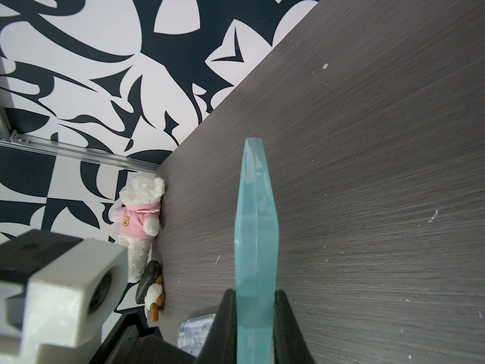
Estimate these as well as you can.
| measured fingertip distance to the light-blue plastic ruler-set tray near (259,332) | 1.9 cm. |
